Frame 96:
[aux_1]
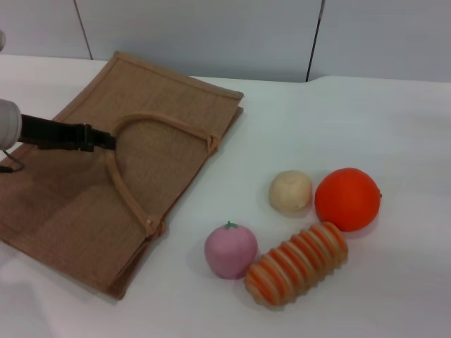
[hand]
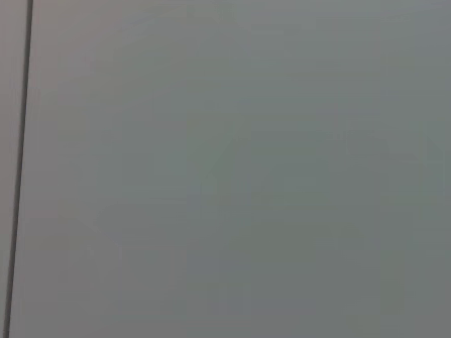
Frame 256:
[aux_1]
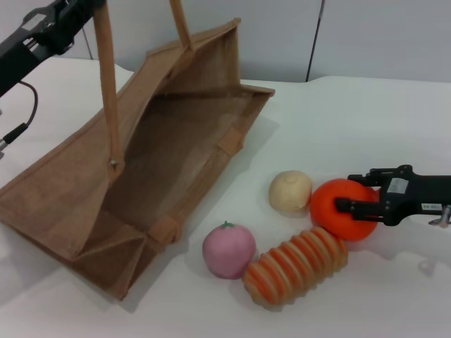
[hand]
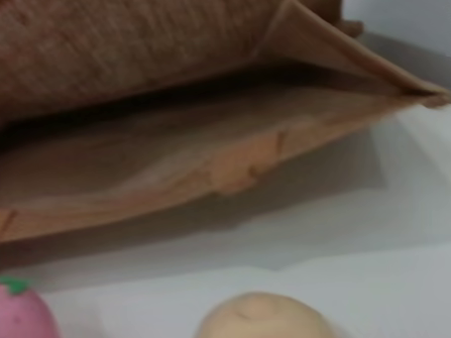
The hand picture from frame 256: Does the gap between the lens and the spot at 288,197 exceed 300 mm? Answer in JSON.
{"estimate": true}
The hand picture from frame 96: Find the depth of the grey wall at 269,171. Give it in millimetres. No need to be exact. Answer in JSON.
{"estimate_mm": 344}
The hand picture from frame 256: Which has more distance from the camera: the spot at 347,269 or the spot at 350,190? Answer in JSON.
{"estimate": "spot at 350,190"}
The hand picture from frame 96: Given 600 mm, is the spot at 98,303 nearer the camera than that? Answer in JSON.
{"estimate": true}
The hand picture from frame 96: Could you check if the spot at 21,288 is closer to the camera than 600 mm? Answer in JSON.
{"estimate": true}
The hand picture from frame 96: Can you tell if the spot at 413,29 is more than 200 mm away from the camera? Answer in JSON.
{"estimate": true}
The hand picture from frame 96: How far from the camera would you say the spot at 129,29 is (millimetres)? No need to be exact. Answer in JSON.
{"estimate_mm": 378}
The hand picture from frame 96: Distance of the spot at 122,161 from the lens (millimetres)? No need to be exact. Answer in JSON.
{"estimate_mm": 359}
